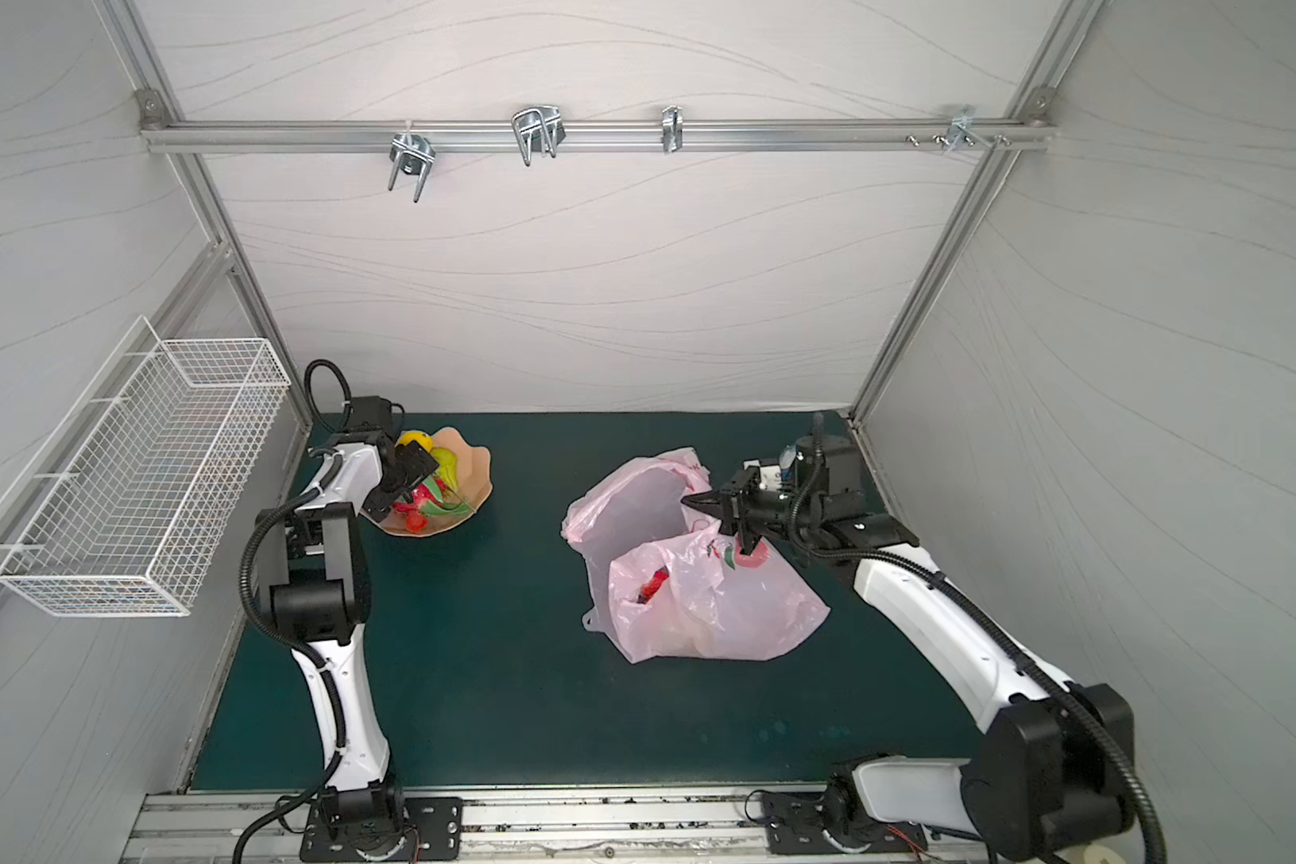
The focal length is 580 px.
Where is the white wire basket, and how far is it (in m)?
(124, 508), 0.696 m
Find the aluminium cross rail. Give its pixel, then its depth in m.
(156, 137), 0.796 m
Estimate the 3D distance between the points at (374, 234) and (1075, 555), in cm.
112.3
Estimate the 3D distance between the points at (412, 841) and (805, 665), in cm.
58.6
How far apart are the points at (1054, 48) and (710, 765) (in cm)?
106.0
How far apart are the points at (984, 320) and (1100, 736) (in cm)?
73.9
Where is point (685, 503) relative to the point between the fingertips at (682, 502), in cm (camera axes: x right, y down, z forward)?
0.1, 0.0, -1.2
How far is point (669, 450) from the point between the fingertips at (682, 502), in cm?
14.0
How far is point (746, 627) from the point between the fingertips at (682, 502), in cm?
18.5
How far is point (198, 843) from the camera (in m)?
0.75
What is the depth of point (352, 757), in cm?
62.9
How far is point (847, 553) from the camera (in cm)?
59.3
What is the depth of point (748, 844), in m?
0.74
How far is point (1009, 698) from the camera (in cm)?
43.7
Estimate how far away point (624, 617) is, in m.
0.80
